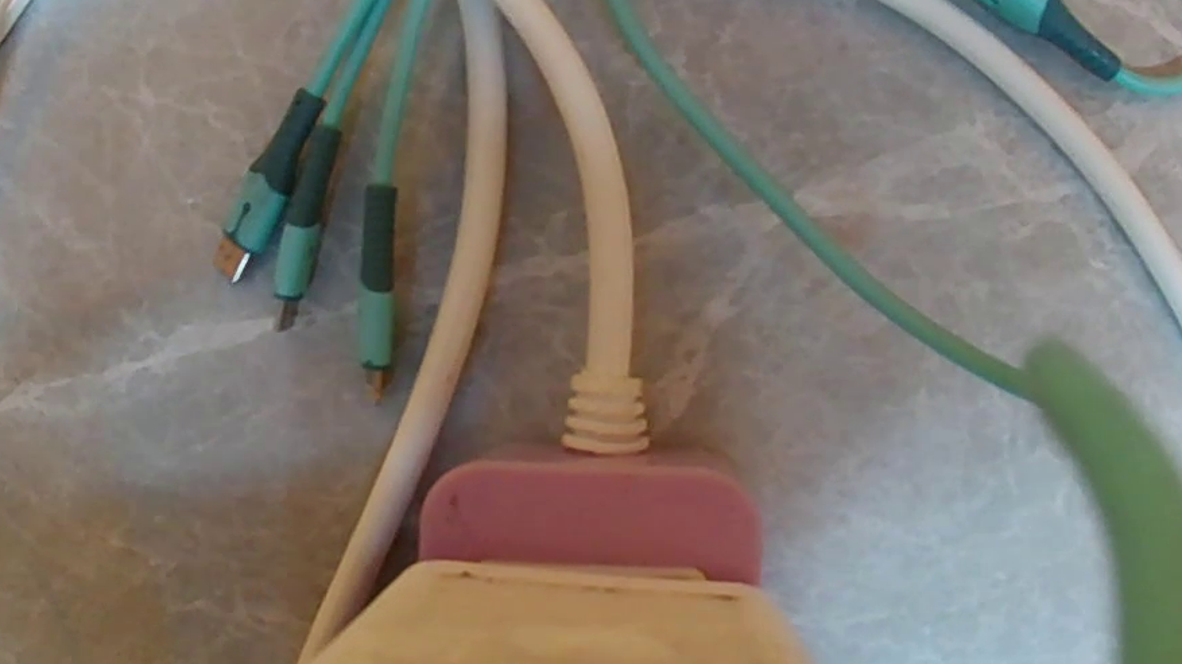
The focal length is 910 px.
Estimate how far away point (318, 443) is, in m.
0.17
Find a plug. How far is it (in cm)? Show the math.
Position in the image: (270, 181)
Endpoints: (229, 281), (307, 91)
Size in pixels = sqrt((307 - 229)^2 + (281 - 91)^2) = 205 px
Real size ≈ 3.9 cm
Distance from the camera = focal length * real size / size in pixels = 910 * 3.9 / 205 = 17.3 cm
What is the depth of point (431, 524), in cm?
12.3
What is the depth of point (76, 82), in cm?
18.4
